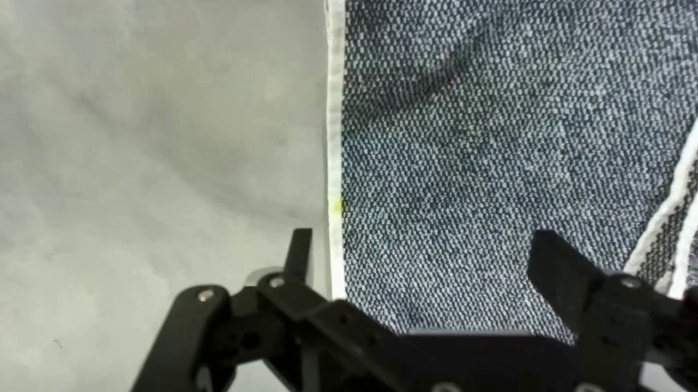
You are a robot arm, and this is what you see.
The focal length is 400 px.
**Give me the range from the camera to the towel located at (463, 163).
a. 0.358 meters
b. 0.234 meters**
b. 0.234 meters

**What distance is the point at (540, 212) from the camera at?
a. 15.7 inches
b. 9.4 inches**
b. 9.4 inches

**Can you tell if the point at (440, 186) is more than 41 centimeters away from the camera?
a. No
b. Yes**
a. No

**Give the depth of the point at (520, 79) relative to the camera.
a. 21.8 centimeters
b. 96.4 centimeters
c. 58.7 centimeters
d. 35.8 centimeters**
a. 21.8 centimeters

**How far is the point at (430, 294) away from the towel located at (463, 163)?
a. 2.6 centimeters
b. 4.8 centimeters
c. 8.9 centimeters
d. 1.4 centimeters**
c. 8.9 centimeters

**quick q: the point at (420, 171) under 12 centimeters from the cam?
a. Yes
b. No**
b. No

